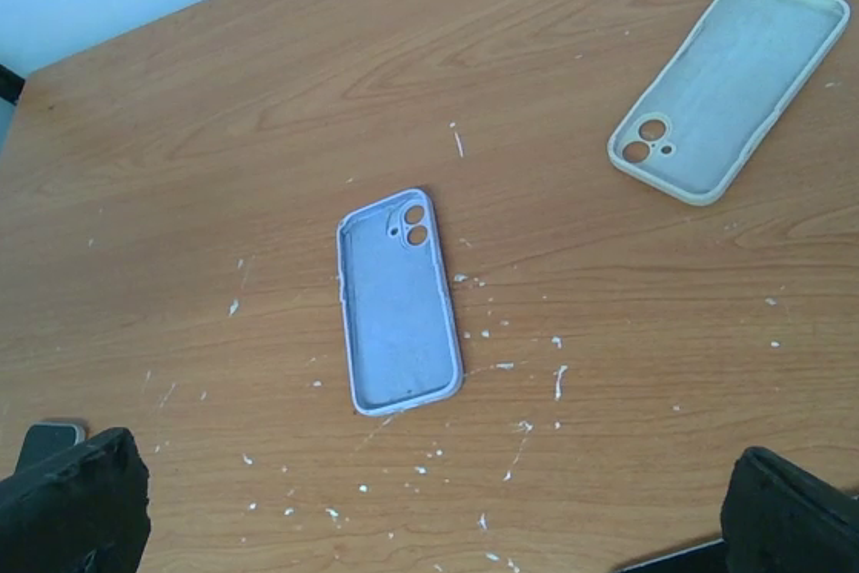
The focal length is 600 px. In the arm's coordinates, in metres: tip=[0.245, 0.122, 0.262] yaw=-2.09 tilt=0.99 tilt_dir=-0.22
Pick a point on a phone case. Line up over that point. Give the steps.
Phone case: pixel (753, 49)
Where the gripper would land: (646, 516)
Gap right in the image ~ 0.105 m
Gap up in the image ~ 0.262 m
Image right, in the arm's axes = (cos(yaw), sin(yaw)) = (cos(-2.09), sin(-2.09)) = (-0.496, -0.868)
Image up, in the arm's axes = (-sin(yaw), cos(yaw)) = (0.868, -0.496)
Move = gap right * image right + gap up * image up = 0.105 * (-0.496, -0.868) + 0.262 * (0.868, -0.496) = (0.175, -0.221) m
Target = tip + move = (0.245, 0.122) + (0.175, -0.221) = (0.420, -0.099) m
Length of the move = sqrt(0.175**2 + (-0.221)**2) = 0.282 m
Lined up to begin with (within 0.02 m)? 0.282 >= 0.02, so no
